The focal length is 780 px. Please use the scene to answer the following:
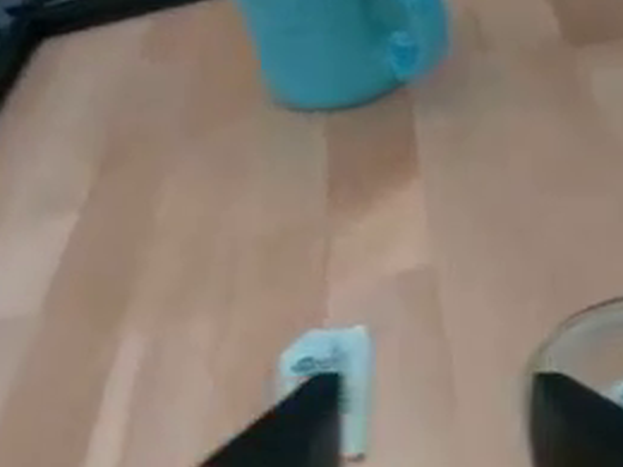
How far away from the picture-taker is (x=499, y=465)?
24.4 centimetres

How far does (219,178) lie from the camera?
0.42 metres

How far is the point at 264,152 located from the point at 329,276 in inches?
4.59

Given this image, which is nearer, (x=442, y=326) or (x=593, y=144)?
(x=442, y=326)

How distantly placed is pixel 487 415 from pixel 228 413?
0.317 feet

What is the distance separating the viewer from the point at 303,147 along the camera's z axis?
1.388 ft

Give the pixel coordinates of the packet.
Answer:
[327, 360]

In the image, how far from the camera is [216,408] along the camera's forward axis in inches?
11.59

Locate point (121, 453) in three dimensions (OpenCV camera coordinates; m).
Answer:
(-0.071, 0.083, 0.289)

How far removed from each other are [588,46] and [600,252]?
17.0cm

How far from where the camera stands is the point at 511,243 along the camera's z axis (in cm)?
32.4

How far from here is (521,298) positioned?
0.30 m

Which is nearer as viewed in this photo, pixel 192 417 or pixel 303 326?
pixel 192 417

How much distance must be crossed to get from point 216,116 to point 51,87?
16.2 centimetres

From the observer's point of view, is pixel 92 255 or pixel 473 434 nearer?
pixel 473 434

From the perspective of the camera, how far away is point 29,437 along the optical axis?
1.008 ft

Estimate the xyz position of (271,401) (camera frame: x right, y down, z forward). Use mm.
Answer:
(-15, 64, 291)

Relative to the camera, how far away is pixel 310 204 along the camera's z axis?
381 millimetres
